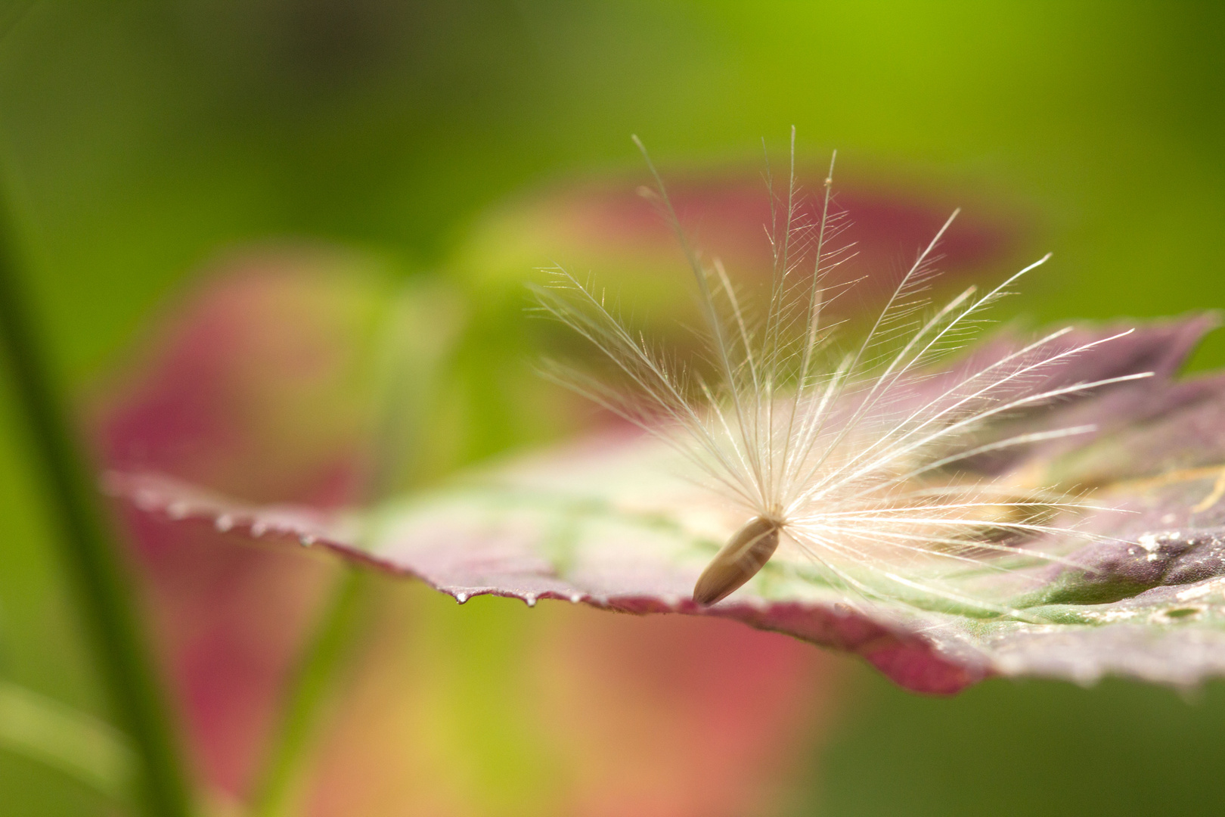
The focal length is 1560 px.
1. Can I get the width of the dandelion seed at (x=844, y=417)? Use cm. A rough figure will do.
To fit around the dandelion seed at (x=844, y=417), the fingers should spread 2 cm.
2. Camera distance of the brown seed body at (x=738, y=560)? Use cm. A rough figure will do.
The brown seed body at (x=738, y=560) has a depth from the camera of 5 cm.
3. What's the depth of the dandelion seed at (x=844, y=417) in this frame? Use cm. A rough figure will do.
In camera coordinates, the dandelion seed at (x=844, y=417) has a depth of 6 cm.
